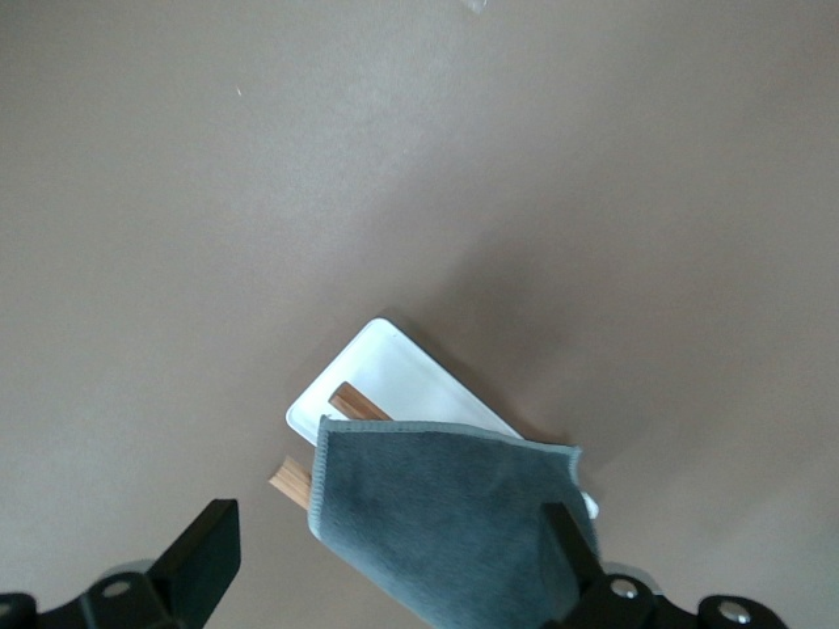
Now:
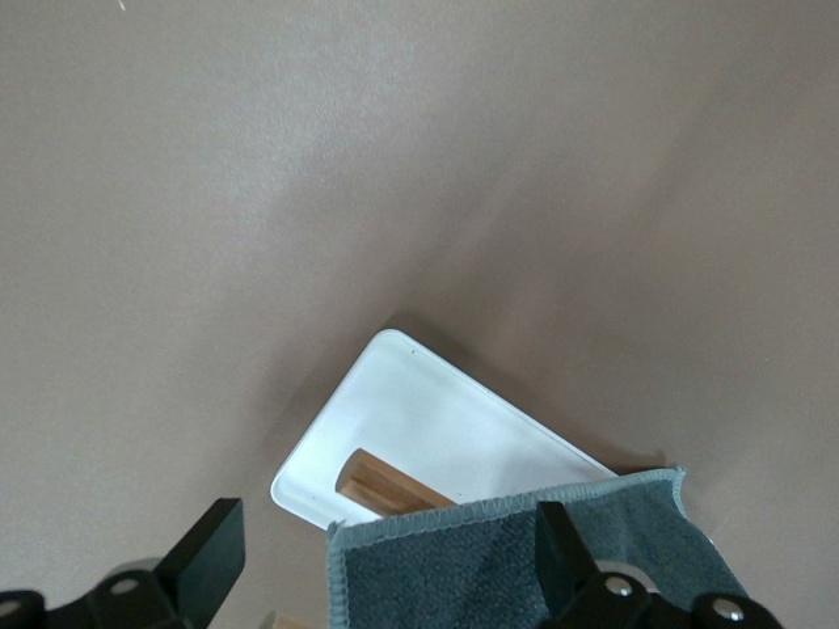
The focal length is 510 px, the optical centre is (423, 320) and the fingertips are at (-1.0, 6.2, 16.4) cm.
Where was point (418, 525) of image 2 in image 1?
[371, 427]
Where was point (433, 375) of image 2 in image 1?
[406, 353]
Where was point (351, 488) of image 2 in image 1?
[336, 400]
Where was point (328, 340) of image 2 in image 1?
[338, 319]
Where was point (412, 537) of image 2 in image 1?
[366, 433]
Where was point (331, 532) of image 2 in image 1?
[322, 421]
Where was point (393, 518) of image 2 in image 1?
[358, 421]
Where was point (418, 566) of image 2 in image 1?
[367, 449]
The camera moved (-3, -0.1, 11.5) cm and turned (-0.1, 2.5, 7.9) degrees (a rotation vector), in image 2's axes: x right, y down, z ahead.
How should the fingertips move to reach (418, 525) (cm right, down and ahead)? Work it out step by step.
Same point in image 1: (371, 427)
Lens distortion: small
Corrected for the turn = (371, 427) rotated by (0.1, -2.5, -7.9) degrees = (364, 434)
Parallax in y = 434 - 525 = -91 px
Pixels from centre = 434 - 320 = 114 px
Depth = (focal length * move down - pixels from centre * move ahead) / parallax = (510 * (-0.1) - 114 * 11.5) / (-91) = (-51 - 1311) / (-91) = -1362 / (-91) = 15.0 cm
Right of the camera = (x - centre x) * depth / focal length = (418 - 423) * 15.0 / 510 = -0.1 cm
Down from the camera = (y - centre y) * depth / focal length = (525 - 320) * 15.0 / 510 = 6.0 cm
From the fingertips = (right, down, depth) - fingertips = (-0.1, 6.0, 15.0) - (-1.0, 6.2, 16.4) = (0.9, -0.2, -1.4) cm
Would closing now pinch that exact spot? yes
